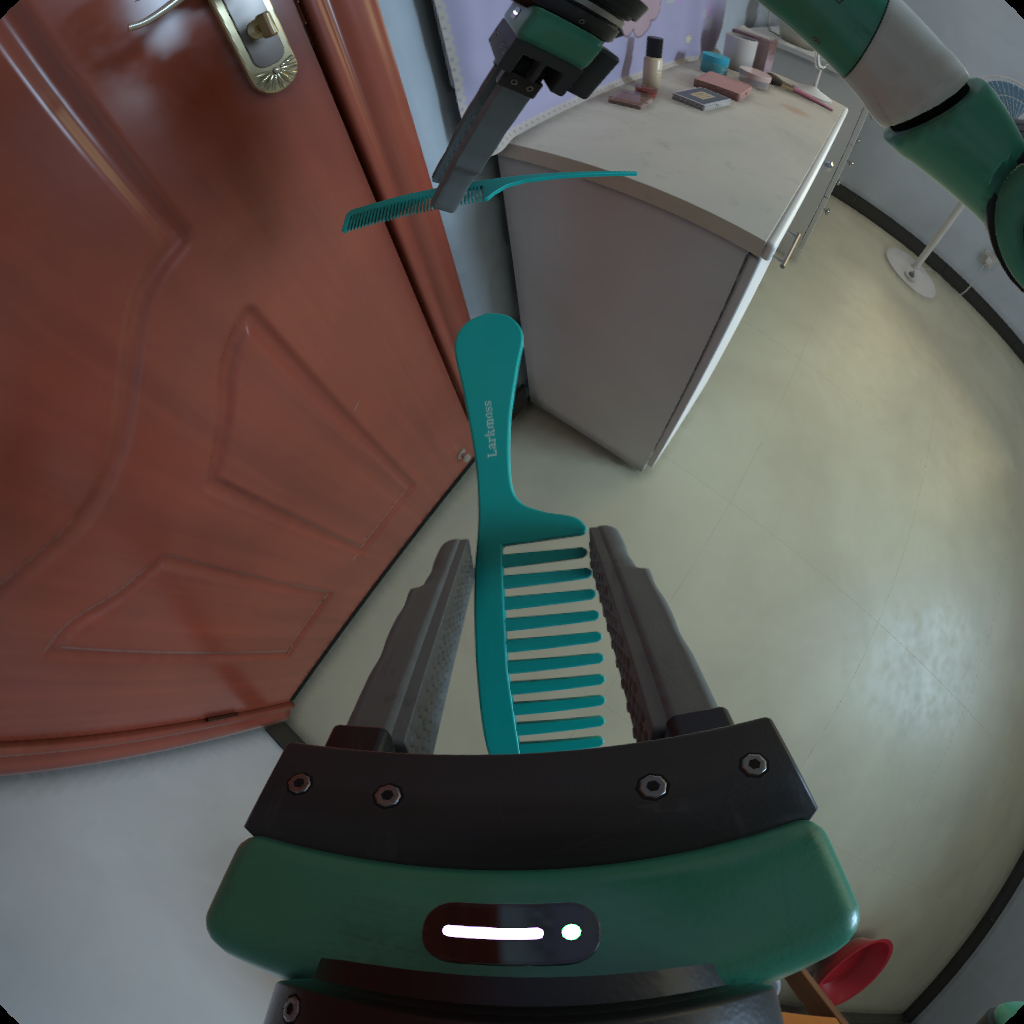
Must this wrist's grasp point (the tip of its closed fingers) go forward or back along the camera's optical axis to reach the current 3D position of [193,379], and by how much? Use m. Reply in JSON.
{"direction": "forward", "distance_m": 0.170}

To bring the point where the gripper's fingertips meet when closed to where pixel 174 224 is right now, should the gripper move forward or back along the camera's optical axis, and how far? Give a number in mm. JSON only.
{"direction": "forward", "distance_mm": 56}

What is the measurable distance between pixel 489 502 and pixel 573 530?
1.41 inches

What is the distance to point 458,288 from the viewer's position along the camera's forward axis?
1.934 feet

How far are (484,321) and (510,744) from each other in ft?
0.629

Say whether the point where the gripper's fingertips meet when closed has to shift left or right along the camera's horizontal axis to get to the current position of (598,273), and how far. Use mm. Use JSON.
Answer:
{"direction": "right", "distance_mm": 121}

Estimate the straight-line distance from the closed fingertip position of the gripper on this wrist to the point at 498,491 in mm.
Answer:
28

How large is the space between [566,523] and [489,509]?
0.104ft

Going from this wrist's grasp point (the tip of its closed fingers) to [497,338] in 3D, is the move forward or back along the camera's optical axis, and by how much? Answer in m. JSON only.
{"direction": "forward", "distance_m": 0.028}

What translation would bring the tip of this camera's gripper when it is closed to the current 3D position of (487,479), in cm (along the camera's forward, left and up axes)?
(1.0, 1.7, 2.9)

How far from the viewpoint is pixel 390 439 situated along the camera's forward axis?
2.386ft

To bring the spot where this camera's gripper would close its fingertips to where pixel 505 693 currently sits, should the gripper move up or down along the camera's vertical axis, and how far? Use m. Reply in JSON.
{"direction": "down", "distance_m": 0.054}

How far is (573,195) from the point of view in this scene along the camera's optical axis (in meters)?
0.448

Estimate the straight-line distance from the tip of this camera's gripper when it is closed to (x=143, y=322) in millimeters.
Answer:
392

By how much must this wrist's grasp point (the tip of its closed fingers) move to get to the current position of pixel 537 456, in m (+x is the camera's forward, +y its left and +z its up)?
(0.930, -0.058, 0.159)

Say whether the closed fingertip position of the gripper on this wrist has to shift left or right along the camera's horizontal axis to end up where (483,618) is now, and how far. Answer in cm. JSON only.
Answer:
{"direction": "left", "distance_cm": 1.8}

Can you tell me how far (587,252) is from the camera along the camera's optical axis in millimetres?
533

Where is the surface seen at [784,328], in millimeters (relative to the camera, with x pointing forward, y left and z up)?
(1139, -909, 612)

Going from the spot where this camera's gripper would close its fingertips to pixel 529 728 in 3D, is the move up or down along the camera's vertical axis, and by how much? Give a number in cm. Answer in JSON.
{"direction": "down", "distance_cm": 6.7}

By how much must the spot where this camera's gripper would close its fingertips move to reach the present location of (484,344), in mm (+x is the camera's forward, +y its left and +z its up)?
(28, 21, 96)
